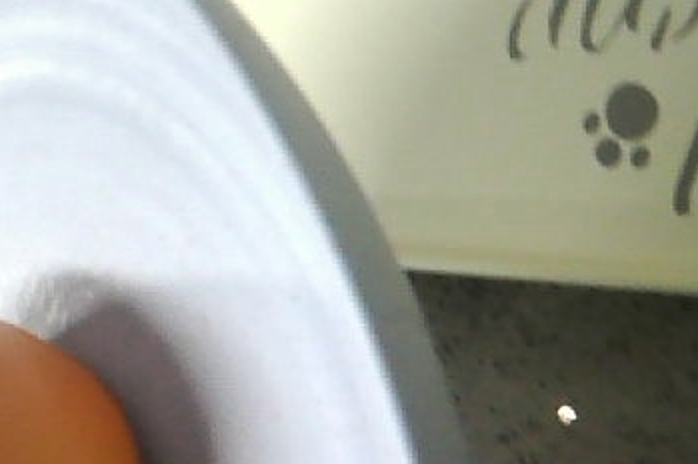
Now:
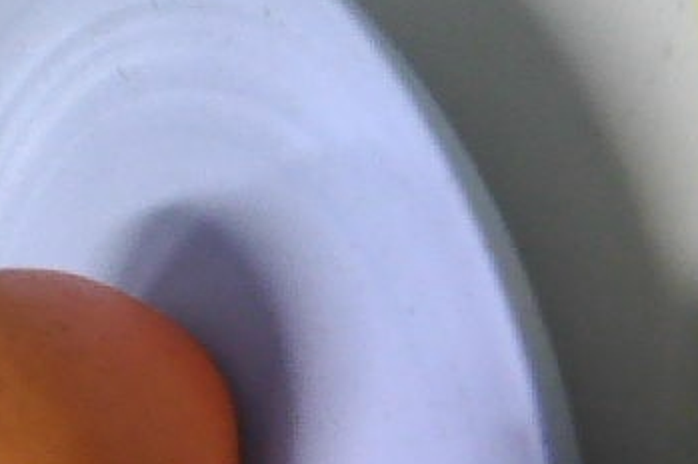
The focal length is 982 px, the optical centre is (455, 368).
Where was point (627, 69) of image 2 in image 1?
out of view
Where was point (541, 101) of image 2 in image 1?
out of view
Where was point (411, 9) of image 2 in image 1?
out of view
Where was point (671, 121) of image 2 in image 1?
out of view
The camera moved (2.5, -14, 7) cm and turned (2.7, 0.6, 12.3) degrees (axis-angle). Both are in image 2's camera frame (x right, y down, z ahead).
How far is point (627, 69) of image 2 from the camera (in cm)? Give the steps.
Match in image 1: out of view, so can't triangulate
Depth ≈ 13.3 cm
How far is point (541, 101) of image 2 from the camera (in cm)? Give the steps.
Match in image 1: out of view, so can't triangulate
Depth ≈ 14.2 cm
